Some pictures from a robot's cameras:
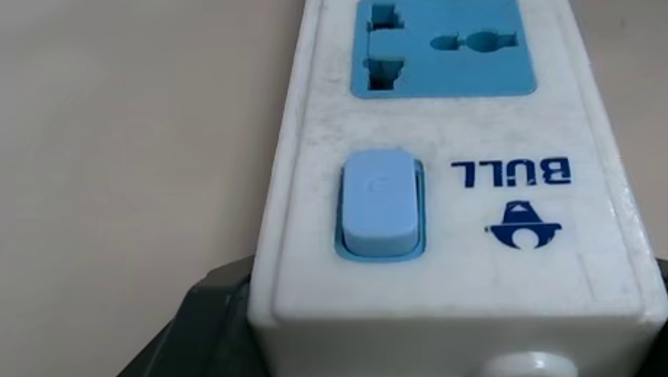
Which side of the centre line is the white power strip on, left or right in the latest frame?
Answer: right
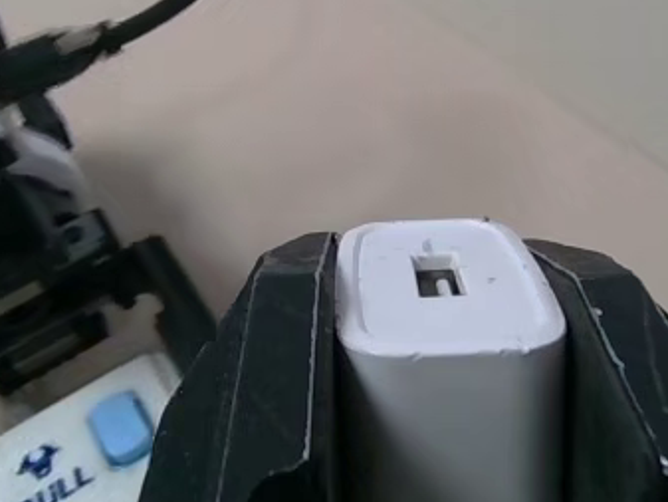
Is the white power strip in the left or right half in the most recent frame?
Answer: left
